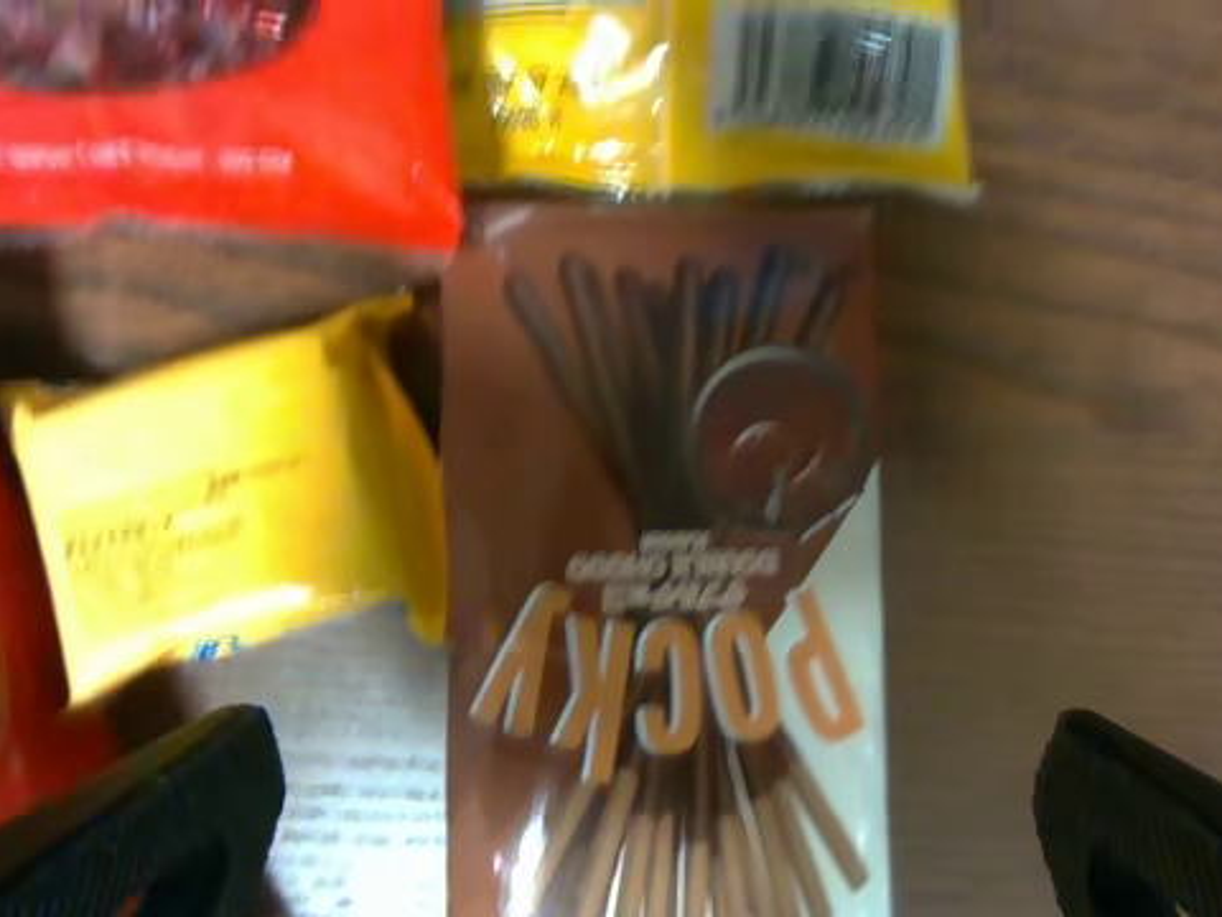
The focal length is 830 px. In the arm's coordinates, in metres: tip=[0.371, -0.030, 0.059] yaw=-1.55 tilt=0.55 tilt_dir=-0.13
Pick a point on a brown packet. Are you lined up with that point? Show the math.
Brown packet: at (665, 673)
Going straight down, the gripper lands at: (624, 687)
Gap right in the picture ~ 0.006 m
Gap up in the picture ~ 0.002 m
Picture right, in the arm's axes = (cos(yaw), sin(yaw)) = (cos(-1.55), sin(-1.55)) = (0.021, -1.000)
Picture up, in the arm's axes = (-sin(yaw), cos(yaw)) = (1.000, 0.021)
Move = gap right * picture right + gap up * picture up = 0.006 * (0.021, -1.000) + 0.002 * (1.000, 0.021) = (0.002, -0.006) m
Goal = tip + move = (0.371, -0.030) + (0.002, -0.006) = (0.373, -0.036) m
Length of the move = sqrt(0.002**2 + (-0.006)**2) = 0.006 m
Lined up (within 0.02 m)? 0.006 < 0.02, so yes
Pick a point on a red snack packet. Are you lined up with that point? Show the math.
Red snack packet: at (225, 113)
Going straight down, the gripper lands at: (624, 687)
Gap right in the picture ~ -0.064 m
Gap up in the picture ~ 0.090 m
Picture right, in the arm's axes = (cos(yaw), sin(yaw)) = (cos(-1.55), sin(-1.55)) = (0.021, -1.000)
Picture up, in the arm's axes = (-sin(yaw), cos(yaw)) = (1.000, 0.021)
Move = gap right * picture right + gap up * picture up = -0.064 * (0.021, -1.000) + 0.090 * (1.000, 0.021) = (0.089, 0.066) m
Goal = tip + move = (0.371, -0.030) + (0.089, 0.066) = (0.460, 0.036) m
Length of the move = sqrt(0.089**2 + 0.066**2) = 0.111 m
Lined up (within 0.02 m)? 0.111 >= 0.02, so no
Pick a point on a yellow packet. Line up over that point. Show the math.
Yellow packet: at (235, 492)
Going straight down, the gripper lands at: (624, 687)
Gap right in the picture ~ -0.064 m
Gap up in the picture ~ 0.031 m
Picture right, in the arm's axes = (cos(yaw), sin(yaw)) = (cos(-1.55), sin(-1.55)) = (0.021, -1.000)
Picture up, in the arm's axes = (-sin(yaw), cos(yaw)) = (1.000, 0.021)
Move = gap right * picture right + gap up * picture up = -0.064 * (0.021, -1.000) + 0.031 * (1.000, 0.021) = (0.030, 0.065) m
Goal = tip + move = (0.371, -0.030) + (0.030, 0.065) = (0.401, 0.035) m
Length of the move = sqrt(0.030**2 + 0.065**2) = 0.072 m
Lined up already (within 0.02 m)? 0.072 >= 0.02, so no
